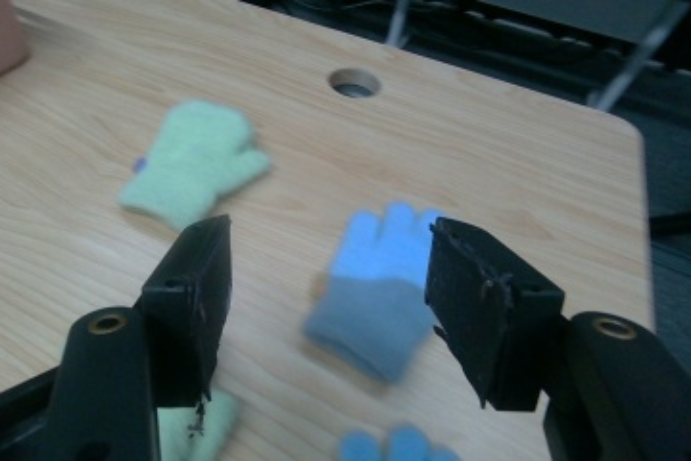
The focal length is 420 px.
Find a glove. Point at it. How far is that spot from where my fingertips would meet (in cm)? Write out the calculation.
Where the fingertips would meet: pixel (321, 262), depth ~ 11.2 cm
Glove: pixel (204, 160), depth ~ 28.2 cm
Forward = object depth - fingertip depth = 28.2 - 11.2 = 17.0 cm
Right of the fingertips ~ -6.6 cm
Down from the fingertips ~ -5.6 cm
Distance = sqrt(forward**2 + right**2 + down**2) = sqrt(17.0**2 + (-6.6)**2 + (-5.6)**2) = 19.1 cm
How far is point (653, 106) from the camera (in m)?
1.46
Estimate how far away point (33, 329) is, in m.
0.22
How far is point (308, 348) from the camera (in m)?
0.23
